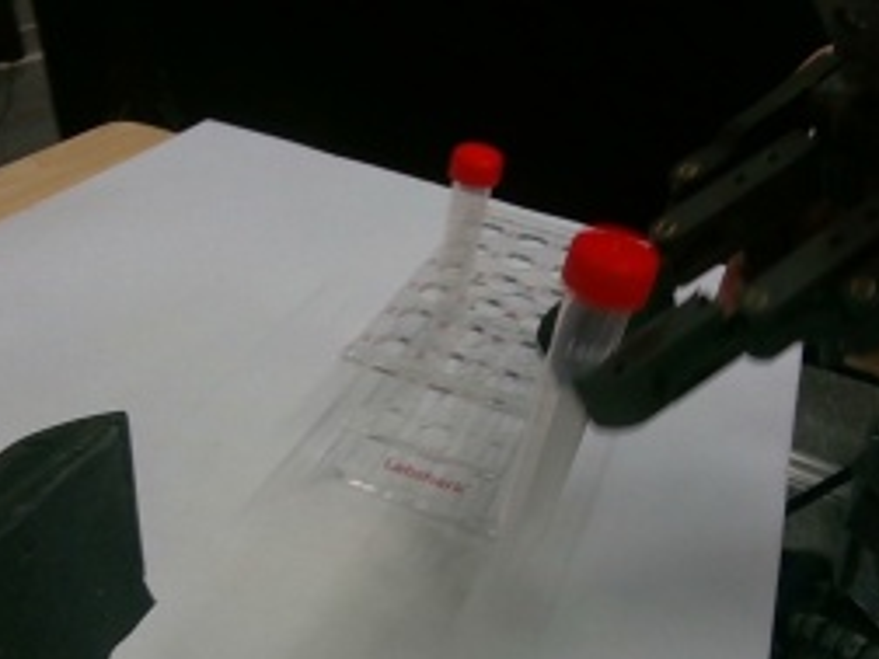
What's the z-distance of the red cap at column 612, row 266 from the camera, in centimeters? Round it. Return JSON.
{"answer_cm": 17}
How much jaw opening does the red cap at column 612, row 266 require, in centimeters? Round it. Return JSON.
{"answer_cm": 2}
